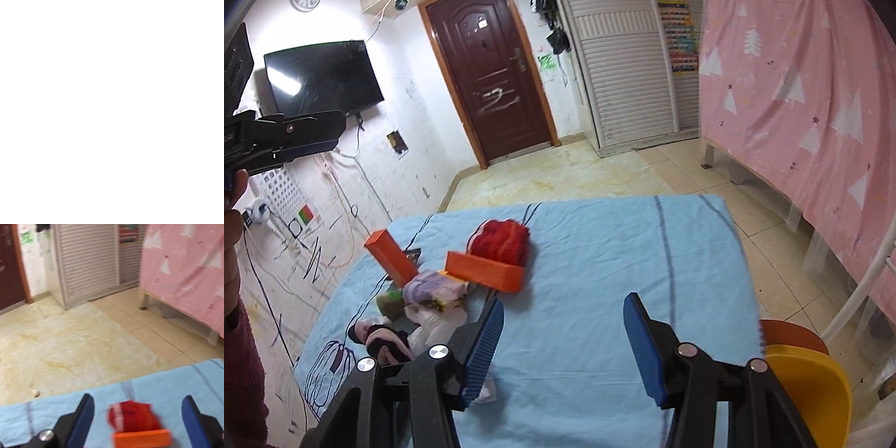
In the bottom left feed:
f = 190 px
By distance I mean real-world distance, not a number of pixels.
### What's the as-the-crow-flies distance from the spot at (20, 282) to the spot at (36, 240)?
59.7cm.

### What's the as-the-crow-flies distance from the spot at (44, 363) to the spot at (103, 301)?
112.4cm.

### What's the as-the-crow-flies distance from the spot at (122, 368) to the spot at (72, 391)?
41.4cm.

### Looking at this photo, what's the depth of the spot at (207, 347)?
153.7cm.

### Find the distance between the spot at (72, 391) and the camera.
128.4cm.

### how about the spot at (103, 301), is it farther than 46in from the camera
Yes.

